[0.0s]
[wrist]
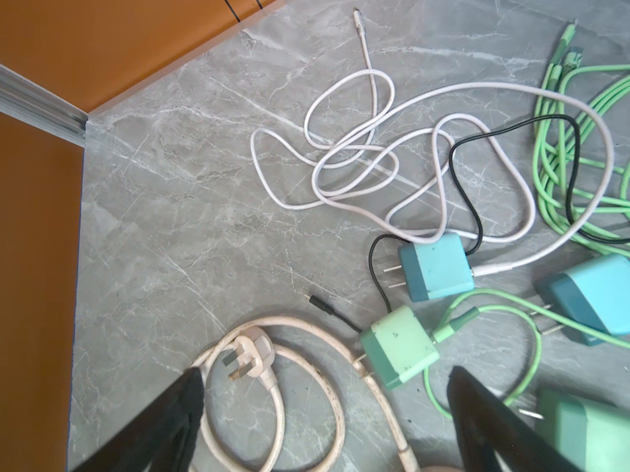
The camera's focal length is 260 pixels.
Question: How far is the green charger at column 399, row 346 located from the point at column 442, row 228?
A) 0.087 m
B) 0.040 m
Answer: A

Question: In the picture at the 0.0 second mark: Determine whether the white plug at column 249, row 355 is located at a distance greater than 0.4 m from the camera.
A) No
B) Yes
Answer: A

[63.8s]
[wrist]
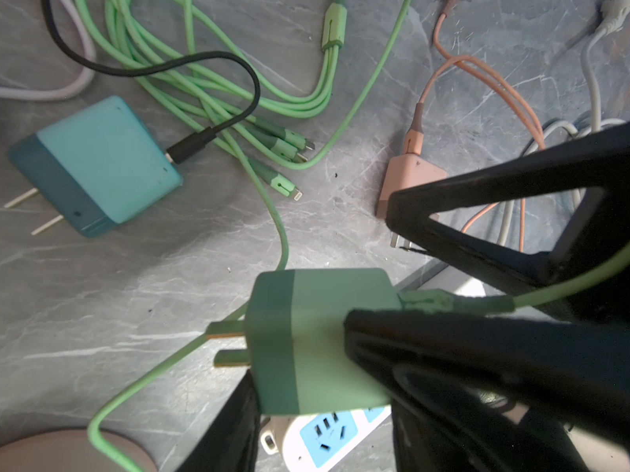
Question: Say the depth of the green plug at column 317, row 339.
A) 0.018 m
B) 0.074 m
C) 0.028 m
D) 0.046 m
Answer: B

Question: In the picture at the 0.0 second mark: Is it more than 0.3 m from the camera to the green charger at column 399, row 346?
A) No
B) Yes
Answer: A

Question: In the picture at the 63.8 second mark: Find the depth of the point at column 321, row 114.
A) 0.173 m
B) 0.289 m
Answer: A

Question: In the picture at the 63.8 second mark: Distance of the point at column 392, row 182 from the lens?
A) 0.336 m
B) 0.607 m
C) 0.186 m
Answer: C

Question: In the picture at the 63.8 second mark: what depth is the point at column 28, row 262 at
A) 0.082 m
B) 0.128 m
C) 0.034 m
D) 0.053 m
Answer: B

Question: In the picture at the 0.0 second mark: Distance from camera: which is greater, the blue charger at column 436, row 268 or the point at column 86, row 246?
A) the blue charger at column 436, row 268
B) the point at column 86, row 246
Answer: B

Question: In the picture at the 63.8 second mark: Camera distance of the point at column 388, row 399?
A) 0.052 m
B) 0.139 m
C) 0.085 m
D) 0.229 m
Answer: C

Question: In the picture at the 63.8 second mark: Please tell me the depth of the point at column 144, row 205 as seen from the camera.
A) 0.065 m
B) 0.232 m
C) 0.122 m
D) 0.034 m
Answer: C

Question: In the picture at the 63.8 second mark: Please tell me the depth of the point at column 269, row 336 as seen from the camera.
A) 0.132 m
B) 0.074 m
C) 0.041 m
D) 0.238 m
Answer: B

